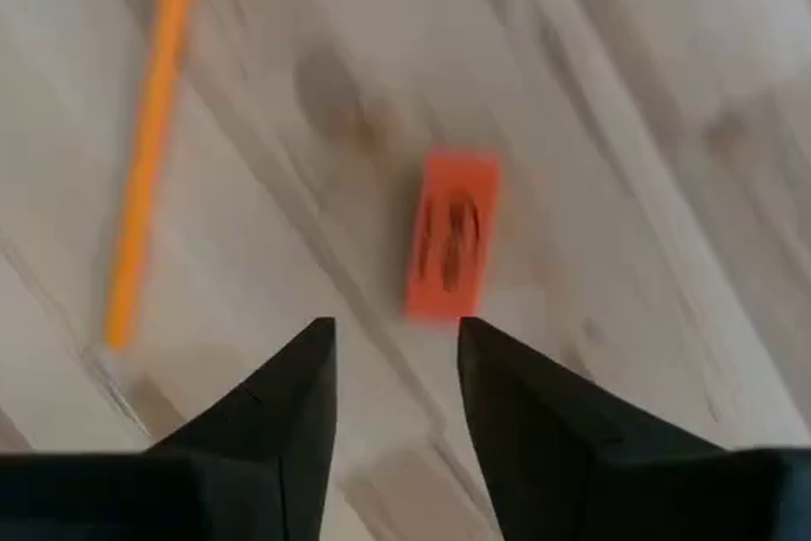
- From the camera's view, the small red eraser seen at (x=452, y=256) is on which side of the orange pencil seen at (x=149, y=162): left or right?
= right
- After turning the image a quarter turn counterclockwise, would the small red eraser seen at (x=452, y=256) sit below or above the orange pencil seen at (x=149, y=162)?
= above
